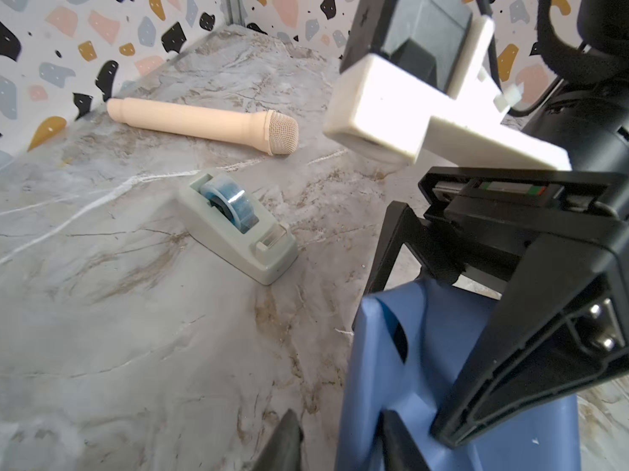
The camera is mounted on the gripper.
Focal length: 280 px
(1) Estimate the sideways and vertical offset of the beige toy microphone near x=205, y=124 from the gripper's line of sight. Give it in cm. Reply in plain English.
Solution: Shift it 16.6 centimetres to the left and 7.8 centimetres up.
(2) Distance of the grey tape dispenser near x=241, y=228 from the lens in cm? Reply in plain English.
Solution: About 26.6 centimetres.
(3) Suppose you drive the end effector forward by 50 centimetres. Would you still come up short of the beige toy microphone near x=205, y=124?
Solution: Nope.
